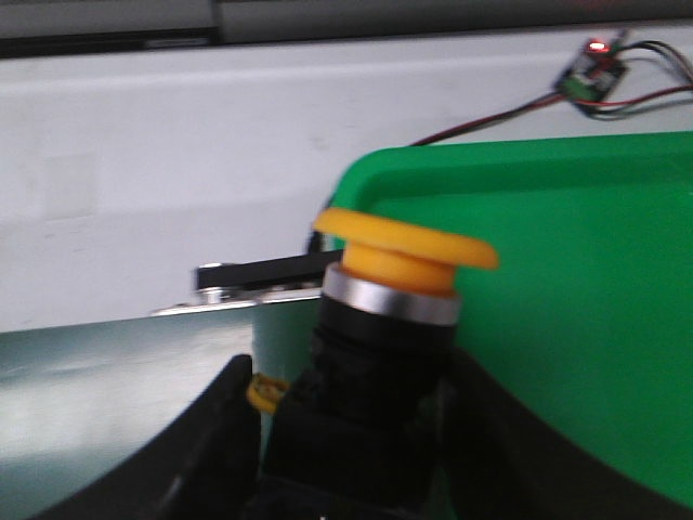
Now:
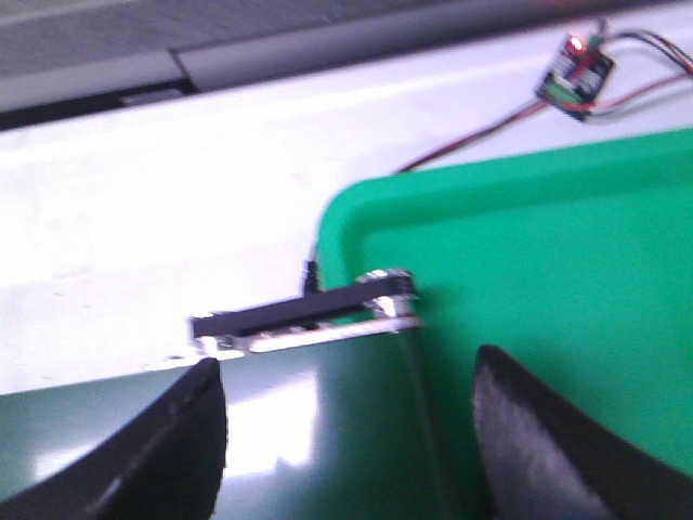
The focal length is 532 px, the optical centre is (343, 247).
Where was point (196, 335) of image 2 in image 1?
[202, 285]
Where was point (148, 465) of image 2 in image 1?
on the gripper
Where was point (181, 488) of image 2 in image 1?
on the gripper
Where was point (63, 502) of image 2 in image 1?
on the gripper
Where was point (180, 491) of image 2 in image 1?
on the gripper
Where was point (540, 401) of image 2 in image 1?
on the gripper
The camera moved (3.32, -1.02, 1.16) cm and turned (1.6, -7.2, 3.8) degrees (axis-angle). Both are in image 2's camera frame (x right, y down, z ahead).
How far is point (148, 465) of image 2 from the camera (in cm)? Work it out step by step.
In image 1: it moves with the camera, so can't triangulate
Depth by eye ≈ 7.5 cm
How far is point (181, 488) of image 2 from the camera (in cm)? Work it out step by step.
In image 1: it moves with the camera, so can't triangulate
Depth by eye ≈ 8.7 cm
